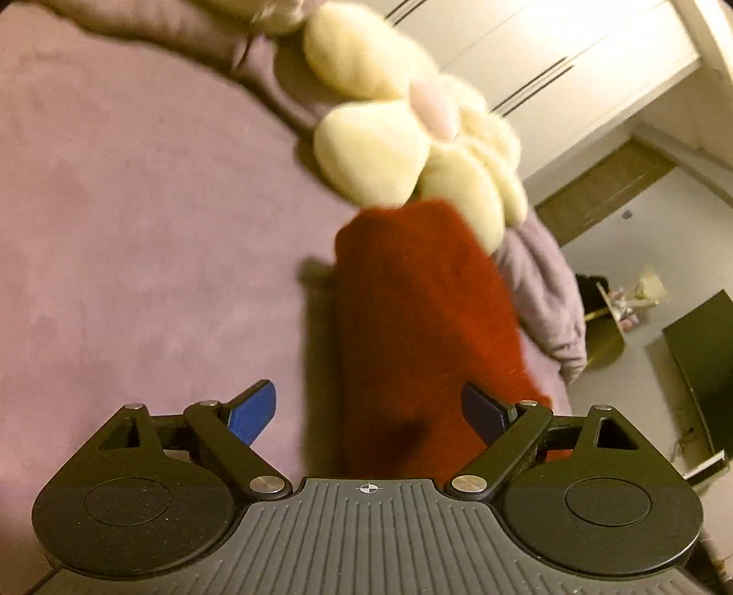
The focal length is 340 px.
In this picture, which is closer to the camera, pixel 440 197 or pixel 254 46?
pixel 254 46

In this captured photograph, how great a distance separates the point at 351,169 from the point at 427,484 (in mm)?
381

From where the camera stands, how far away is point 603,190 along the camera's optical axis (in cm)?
240.1

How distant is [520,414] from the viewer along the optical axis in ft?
0.306

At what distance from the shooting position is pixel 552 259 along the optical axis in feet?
2.073

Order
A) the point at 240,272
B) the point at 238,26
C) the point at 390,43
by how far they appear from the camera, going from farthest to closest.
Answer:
the point at 390,43, the point at 238,26, the point at 240,272

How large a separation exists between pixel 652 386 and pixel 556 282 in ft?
4.787

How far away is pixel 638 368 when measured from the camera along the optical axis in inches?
57.32

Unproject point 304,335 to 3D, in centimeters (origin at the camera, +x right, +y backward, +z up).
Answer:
(-4.8, -25.2, -2.8)

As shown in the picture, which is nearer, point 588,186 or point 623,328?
point 623,328

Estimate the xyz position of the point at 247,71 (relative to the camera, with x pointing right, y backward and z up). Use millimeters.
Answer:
(-161, -356, 302)

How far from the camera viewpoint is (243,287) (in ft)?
0.747

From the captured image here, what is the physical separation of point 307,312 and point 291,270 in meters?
0.039

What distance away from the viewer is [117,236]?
161 mm

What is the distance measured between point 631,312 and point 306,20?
2151 millimetres

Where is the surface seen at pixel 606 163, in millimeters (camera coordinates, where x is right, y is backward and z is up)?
(2271, -2453, 1292)

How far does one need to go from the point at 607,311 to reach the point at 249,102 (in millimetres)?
2082

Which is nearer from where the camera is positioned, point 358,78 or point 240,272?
point 240,272

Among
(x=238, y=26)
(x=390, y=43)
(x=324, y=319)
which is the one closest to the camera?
(x=324, y=319)

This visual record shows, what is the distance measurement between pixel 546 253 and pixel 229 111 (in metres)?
0.620

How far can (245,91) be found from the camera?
1.218 feet

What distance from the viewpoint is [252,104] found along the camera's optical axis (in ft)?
1.200

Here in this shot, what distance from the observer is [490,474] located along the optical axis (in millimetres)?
62
